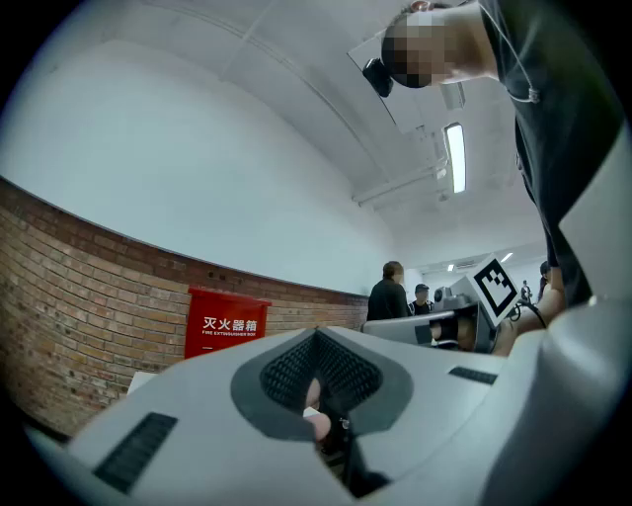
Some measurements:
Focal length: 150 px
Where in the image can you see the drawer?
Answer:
Not visible
